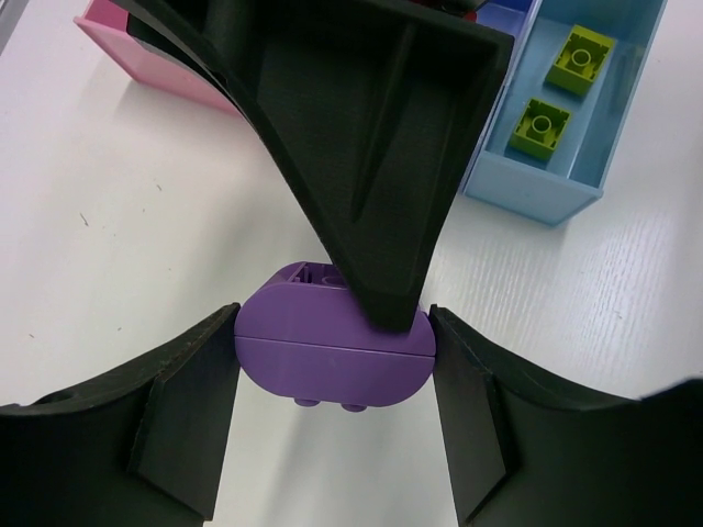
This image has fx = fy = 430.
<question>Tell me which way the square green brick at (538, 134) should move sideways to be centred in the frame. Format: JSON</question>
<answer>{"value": "left"}</answer>
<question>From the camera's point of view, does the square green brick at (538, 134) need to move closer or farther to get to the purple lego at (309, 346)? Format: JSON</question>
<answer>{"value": "closer"}</answer>
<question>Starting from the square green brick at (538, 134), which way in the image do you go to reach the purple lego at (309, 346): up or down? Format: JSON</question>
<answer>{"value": "down"}</answer>
